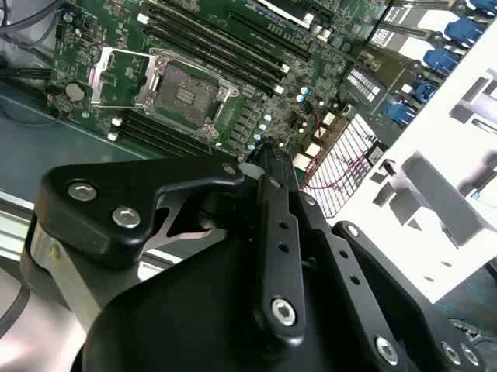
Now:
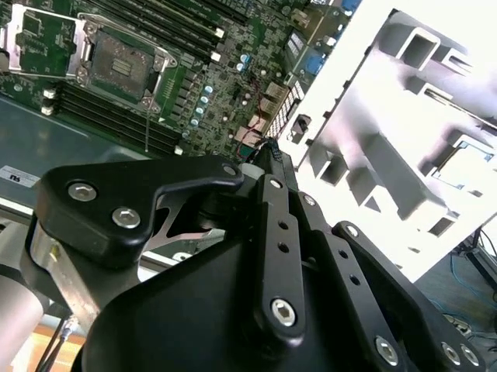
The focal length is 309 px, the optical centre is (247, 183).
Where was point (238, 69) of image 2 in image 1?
[297, 100]
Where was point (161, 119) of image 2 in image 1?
[218, 144]
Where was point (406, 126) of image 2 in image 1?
[449, 151]
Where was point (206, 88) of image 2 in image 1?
[266, 117]
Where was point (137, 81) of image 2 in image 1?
[199, 109]
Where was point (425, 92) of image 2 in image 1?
[473, 122]
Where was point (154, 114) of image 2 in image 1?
[212, 139]
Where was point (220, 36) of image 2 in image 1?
[286, 71]
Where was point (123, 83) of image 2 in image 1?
[186, 111]
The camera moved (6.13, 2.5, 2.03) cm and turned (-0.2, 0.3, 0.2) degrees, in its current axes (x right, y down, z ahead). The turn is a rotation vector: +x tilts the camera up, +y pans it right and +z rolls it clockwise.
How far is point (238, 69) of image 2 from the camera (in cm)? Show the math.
In image 1: (297, 100)
Lens distortion: small
Without the rotation = (297, 100) rotated by (0.2, -0.3, -0.2) degrees = (295, 99)
Disparity in x = 295 − 238 = 57 px
Pixels from centre = 295 − 247 = 48 px
Depth = (focal length × move right − pixels from centre × move ahead) / disparity = (309 × 6.13 − 48 × 2.03) / 57 = (1894.17 − 97.44) / 57 = 1796.73 / 57 = 31.5 cm
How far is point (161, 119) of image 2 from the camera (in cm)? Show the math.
In image 1: (218, 144)
Lens distortion: small
Without the rotation = (218, 144) rotated by (0.2, -0.3, -0.2) degrees = (216, 143)
Disparity in x = 216 − 161 = 55 px
Pixels from centre = 216 − 247 = -31 px
Depth = (focal length × move right − pixels from centre × move ahead) / disparity = (309 × 6.13 − (-31) × 2.03) / 55 = (1894.17 − (-62.93)) / 55 = 1957.1 / 55 = 35.6 cm
